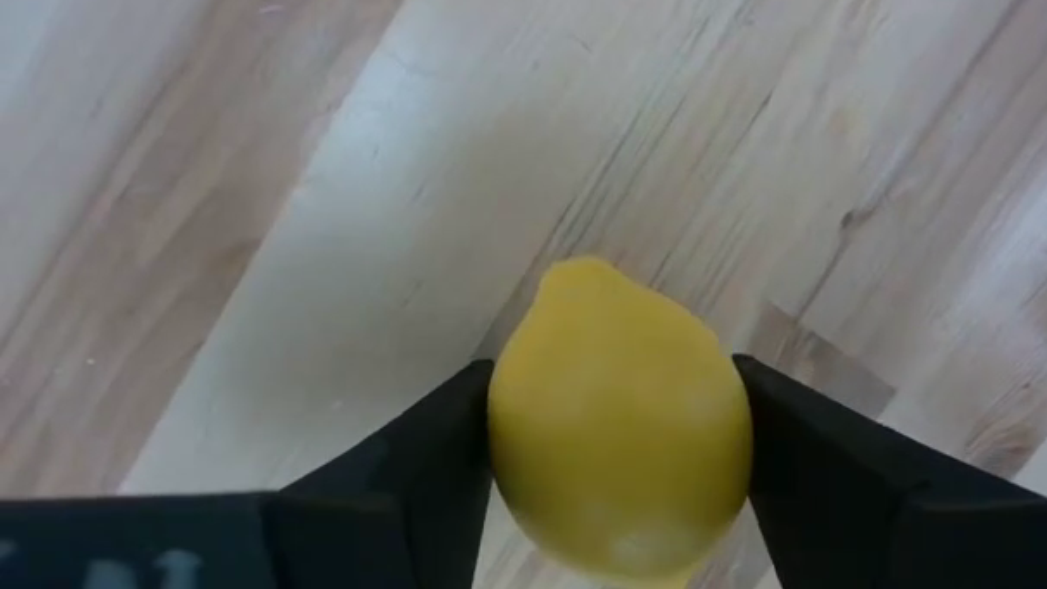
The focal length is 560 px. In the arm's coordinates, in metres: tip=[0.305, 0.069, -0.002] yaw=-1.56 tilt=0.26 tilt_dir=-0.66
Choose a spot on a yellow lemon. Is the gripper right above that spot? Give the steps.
Yellow lemon: at (617, 424)
Where the gripper would land: (609, 385)
Offset right in the image ≈ -0.006 m
Offset up in the image ≈ 0.004 m
Image right, in the arm's axes = (cos(yaw), sin(yaw)) = (cos(-1.56), sin(-1.56)) = (0.011, -1.000)
Image up, in the arm's axes = (-sin(yaw), cos(yaw)) = (1.000, 0.011)
Move = offset right * image right + offset up * image up = -0.006 * (0.011, -1.000) + 0.004 * (1.000, 0.011) = (0.004, 0.006) m
New position = tip + move = (0.305, 0.069) + (0.004, 0.006) = (0.309, 0.075) m
Length of the move = sqrt(0.004^2 + 0.006^2) = 0.007 m
Lined up (within 0.02 m)? 0.007 < 0.02, so yes
